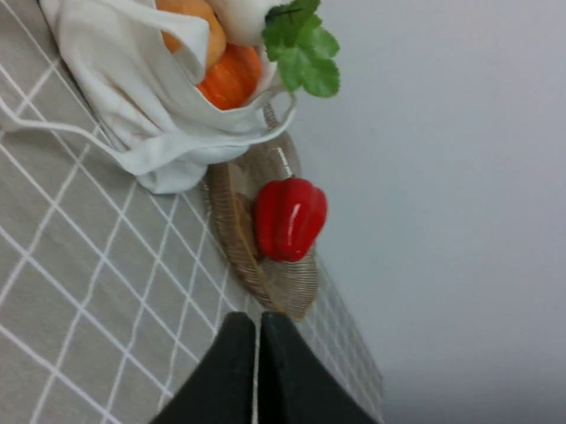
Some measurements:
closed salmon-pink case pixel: Not in frame
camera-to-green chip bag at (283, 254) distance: No green chip bag in this image
